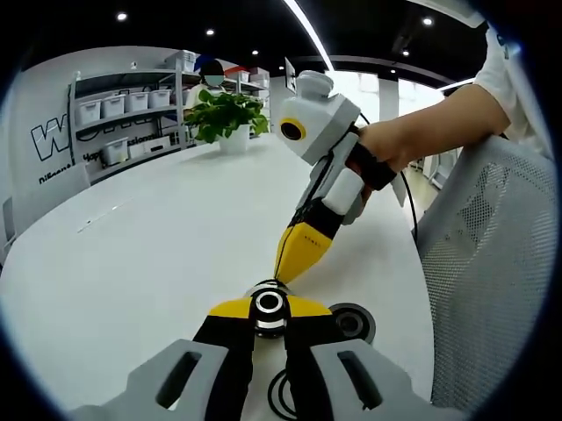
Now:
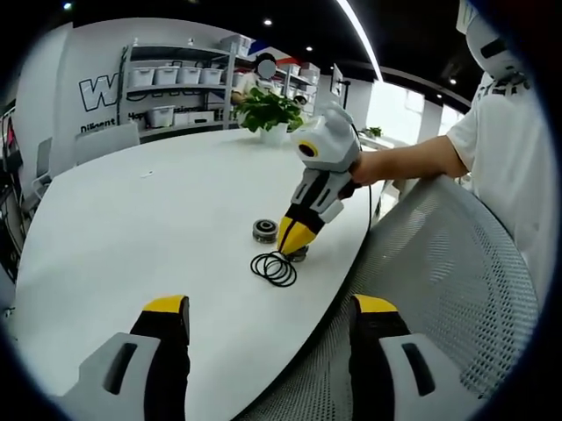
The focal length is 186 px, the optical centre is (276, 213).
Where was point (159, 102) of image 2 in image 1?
[111, 136]
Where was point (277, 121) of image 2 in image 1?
[237, 124]
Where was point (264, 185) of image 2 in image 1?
[240, 205]
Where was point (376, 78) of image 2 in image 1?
[326, 69]
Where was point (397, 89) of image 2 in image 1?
[349, 74]
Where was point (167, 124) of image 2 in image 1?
[123, 158]
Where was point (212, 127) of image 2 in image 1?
[170, 152]
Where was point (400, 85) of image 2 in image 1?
[352, 70]
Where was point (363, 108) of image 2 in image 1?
hidden
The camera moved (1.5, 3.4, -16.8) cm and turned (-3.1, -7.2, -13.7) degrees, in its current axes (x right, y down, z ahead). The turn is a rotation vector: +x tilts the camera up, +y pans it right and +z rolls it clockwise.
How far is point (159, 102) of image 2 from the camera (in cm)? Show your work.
Match in image 1: (111, 136)
Lens distortion: too large to triangulate
Depth by eye ~ 191.4 cm
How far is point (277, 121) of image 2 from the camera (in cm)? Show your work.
Match in image 1: (237, 124)
Lens distortion: too large to triangulate
Depth by eye ~ 84.3 cm
